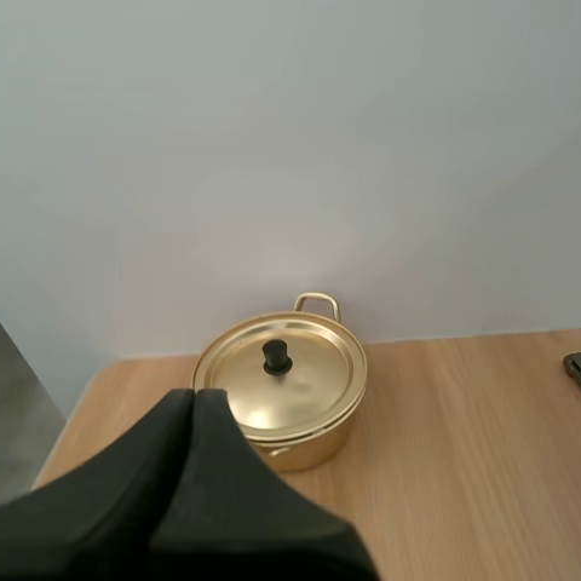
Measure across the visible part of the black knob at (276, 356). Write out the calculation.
Physical span ≈ 3.5 cm
Edge pixels: (276, 339), (278, 375)
Span in the image = √((278 - 276)² + (375 - 339)²) = 36 px
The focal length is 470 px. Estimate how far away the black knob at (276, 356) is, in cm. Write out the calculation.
Distance = focal length × physical span / span in the image = 470 × 3.5 / 36 = 45.7 cm
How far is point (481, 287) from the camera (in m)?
0.503
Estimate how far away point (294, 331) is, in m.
0.503
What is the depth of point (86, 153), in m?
0.469
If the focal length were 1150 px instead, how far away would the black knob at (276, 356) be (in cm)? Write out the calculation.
Distance = focal length × physical span / span in the image = 1150 × 3.5 / 36 = 111.8 cm
